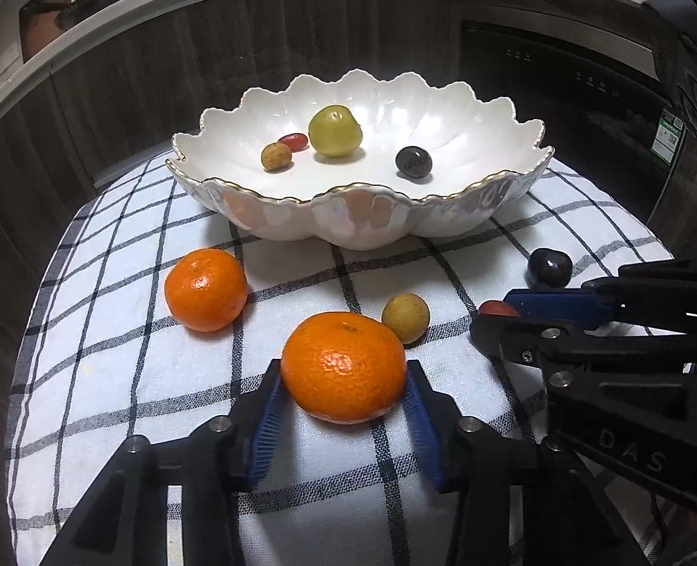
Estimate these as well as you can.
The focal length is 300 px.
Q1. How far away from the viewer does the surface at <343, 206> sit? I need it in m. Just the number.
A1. 0.111

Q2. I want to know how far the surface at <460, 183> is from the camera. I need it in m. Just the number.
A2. 0.216

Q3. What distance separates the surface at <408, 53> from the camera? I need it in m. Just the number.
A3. 0.595

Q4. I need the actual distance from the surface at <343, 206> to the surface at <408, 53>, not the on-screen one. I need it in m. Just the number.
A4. 0.754

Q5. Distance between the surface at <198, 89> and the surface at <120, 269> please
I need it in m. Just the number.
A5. 0.543

